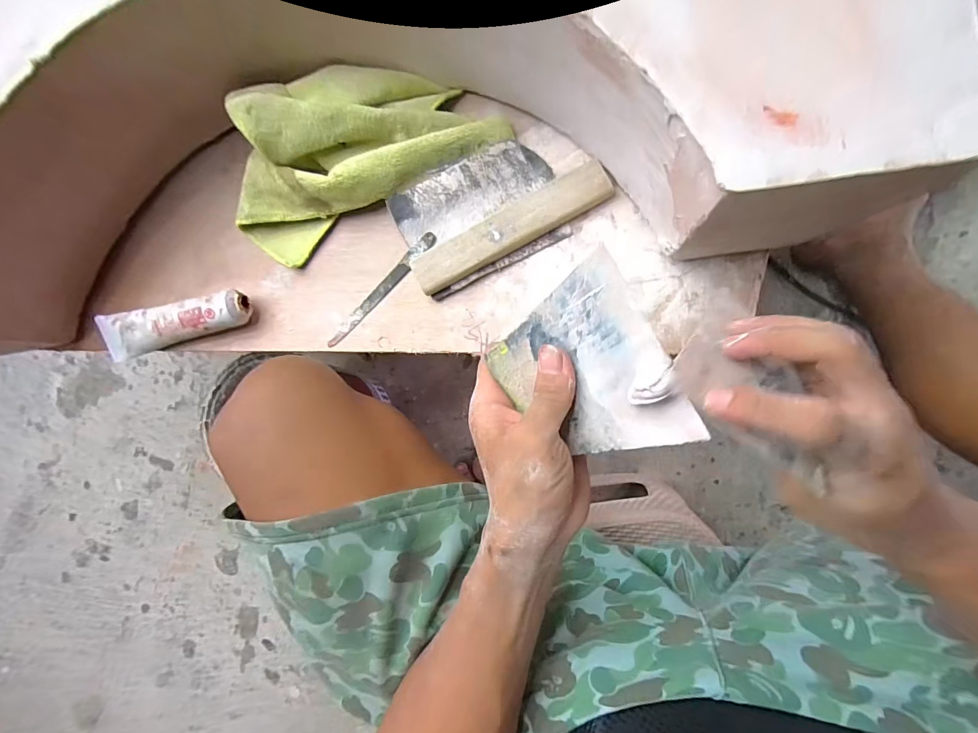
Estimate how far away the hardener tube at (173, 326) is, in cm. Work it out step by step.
Edges: (103, 340), (253, 310)
True span: about 15.6 cm
Span in the image = sqrt((253 - 103)^2 + (340 - 310)^2) = 153 px
Focal length: about 410 px
Depth = focal length * true span / span in the image = 410 * 15.6 / 153 = 41.8 cm
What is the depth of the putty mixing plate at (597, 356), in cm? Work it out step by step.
Edges: (599, 246), (708, 440)
True span: about 13.1 cm
Span in the image = sqrt((708 - 599)^2 + (440 - 246)^2) = 223 px
Depth = focal length * true span / span in the image = 410 * 13.1 / 223 = 24.1 cm
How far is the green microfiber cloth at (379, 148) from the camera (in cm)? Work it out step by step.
Edges: (237, 226), (458, 91)
True span: about 24.4 cm
Span in the image = sqrt((458 - 237)^2 + (226 - 91)^2) = 259 px
Depth = focal length * true span / span in the image = 410 * 24.4 / 259 = 38.6 cm
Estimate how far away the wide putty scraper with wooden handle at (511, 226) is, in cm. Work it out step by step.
Edges: (411, 270), (603, 168)
True span: about 20.8 cm
Span in the image = sqrt((603 - 411)^2 + (270 - 168)^2) = 217 px
Depth = focal length * true span / span in the image = 410 * 20.8 / 217 = 39.3 cm
